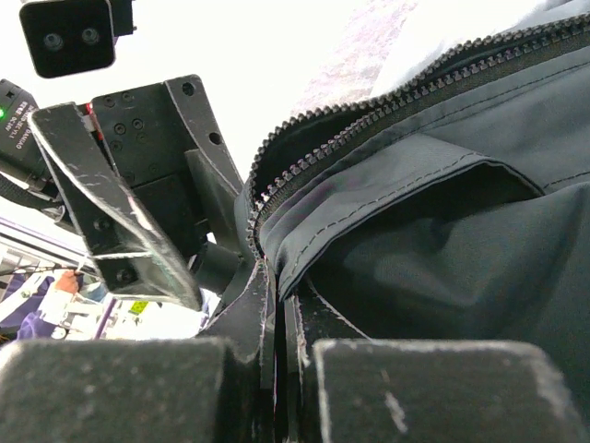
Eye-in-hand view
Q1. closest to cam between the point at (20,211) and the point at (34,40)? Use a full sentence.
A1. Looking at the point at (20,211) and the point at (34,40), the camera sits closer to the point at (34,40).

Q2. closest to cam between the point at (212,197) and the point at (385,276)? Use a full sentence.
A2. Looking at the point at (212,197) and the point at (385,276), the camera sits closer to the point at (385,276).

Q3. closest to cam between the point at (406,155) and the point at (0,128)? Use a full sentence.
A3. Looking at the point at (406,155) and the point at (0,128), the camera sits closer to the point at (406,155).

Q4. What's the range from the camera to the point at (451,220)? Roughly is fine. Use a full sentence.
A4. In camera coordinates, the point at (451,220) has a depth of 16 centimeters.

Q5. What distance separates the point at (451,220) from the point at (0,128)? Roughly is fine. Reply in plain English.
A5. Straight-line distance, the point at (451,220) to the point at (0,128): 27 centimeters.

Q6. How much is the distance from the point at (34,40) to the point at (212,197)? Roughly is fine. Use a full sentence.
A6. Going straight from the point at (34,40) to the point at (212,197) covers 12 centimeters.

